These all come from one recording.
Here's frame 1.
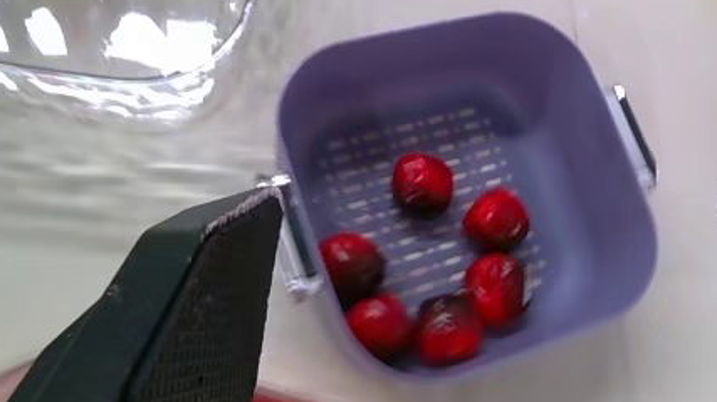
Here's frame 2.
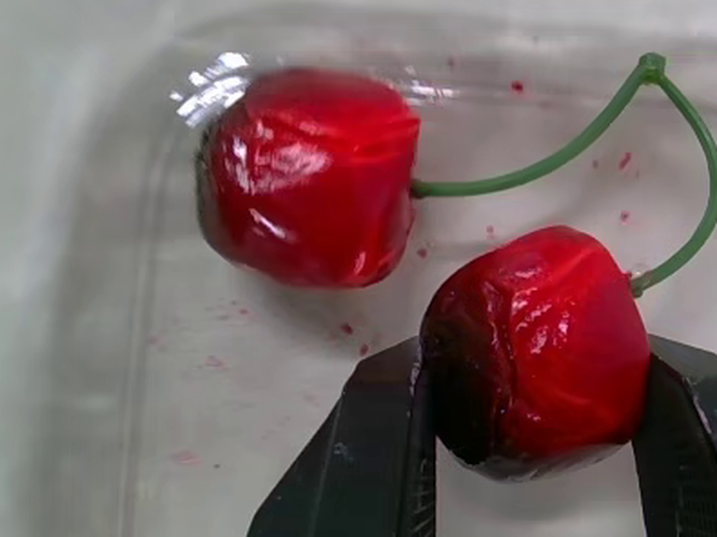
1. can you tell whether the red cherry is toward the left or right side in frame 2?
right
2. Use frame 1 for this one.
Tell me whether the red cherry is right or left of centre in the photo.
right
